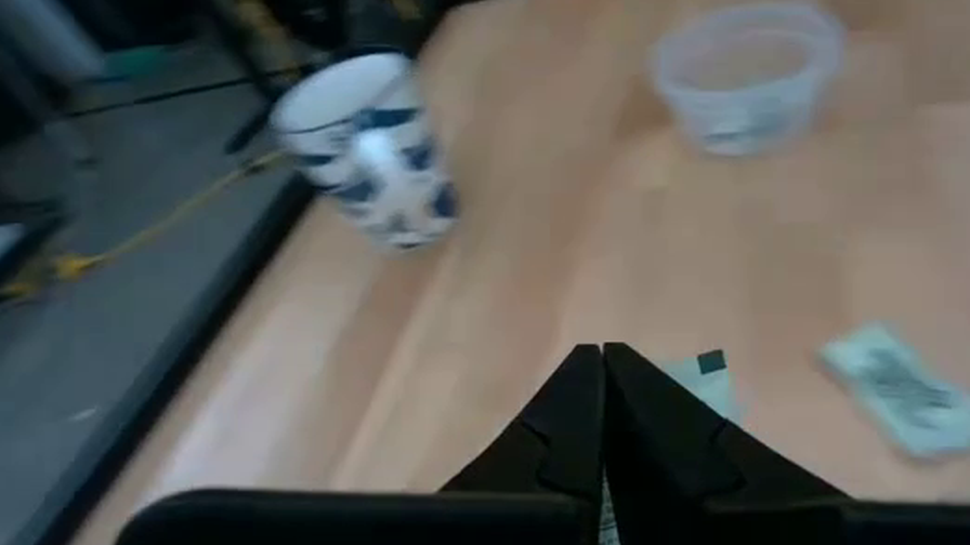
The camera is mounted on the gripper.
Along its longest axis, the blue-and-white mug measures 12.1 centimetres.
A grasp on the blue-and-white mug requires a jaw opening of about 8.0 centimetres.
The range from the camera to the blue-and-white mug is 32.8 centimetres.
